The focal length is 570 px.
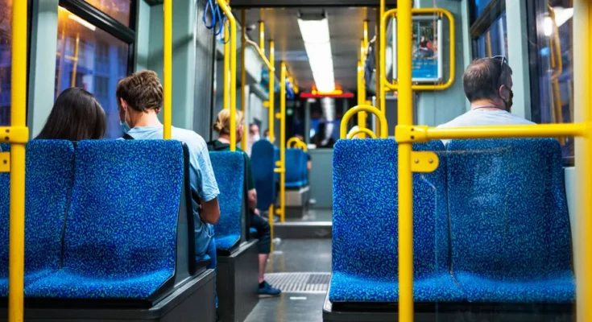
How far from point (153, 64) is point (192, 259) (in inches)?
119

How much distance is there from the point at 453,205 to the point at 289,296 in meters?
2.88

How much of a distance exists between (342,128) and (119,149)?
1.13m

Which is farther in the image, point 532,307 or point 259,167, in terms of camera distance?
point 259,167

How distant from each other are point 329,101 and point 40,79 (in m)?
12.9

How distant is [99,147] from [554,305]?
1.72 meters

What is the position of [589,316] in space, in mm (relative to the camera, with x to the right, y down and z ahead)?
(715, 379, 1389)

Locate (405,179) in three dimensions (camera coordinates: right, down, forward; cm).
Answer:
(29, 5, 151)

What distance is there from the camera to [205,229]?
2900mm

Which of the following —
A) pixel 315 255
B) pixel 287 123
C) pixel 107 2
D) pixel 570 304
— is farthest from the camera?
pixel 287 123

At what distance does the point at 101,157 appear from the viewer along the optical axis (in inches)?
89.9

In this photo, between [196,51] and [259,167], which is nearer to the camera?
[196,51]

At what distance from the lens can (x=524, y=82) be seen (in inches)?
65.3

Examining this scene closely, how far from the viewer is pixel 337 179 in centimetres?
230

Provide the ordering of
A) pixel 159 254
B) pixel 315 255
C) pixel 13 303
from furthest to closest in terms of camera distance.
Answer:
pixel 315 255 > pixel 159 254 > pixel 13 303

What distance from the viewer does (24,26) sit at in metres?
1.74

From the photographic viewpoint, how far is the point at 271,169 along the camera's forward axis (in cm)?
700

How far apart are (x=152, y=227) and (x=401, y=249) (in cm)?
110

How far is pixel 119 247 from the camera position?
87.8 inches

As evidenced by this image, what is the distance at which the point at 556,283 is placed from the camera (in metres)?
1.47

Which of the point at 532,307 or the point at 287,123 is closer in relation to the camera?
the point at 532,307

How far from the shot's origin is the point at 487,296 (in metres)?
1.56

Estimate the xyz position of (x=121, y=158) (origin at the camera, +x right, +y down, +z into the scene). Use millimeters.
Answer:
(-697, -8, 2277)
